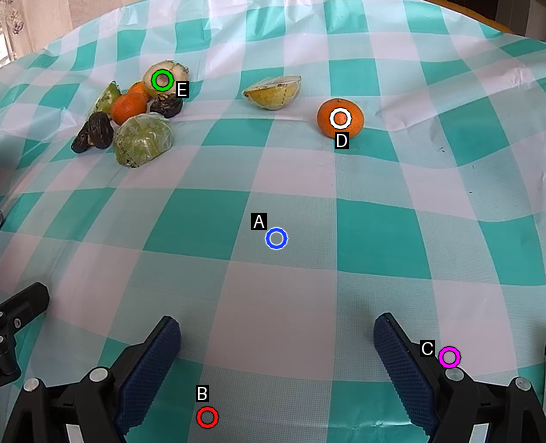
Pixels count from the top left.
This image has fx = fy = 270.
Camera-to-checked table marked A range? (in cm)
Approx. 15.3 centimeters.
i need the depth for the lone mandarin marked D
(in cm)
Approx. 20.7 centimeters.
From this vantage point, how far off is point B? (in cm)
Approx. 8.8 centimeters.
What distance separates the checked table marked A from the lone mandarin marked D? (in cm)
Approx. 12.3 centimeters.
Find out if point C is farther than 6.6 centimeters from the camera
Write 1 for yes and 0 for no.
1
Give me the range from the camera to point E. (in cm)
Approx. 30.2 centimeters.
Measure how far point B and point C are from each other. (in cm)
Approx. 11.8 centimeters.
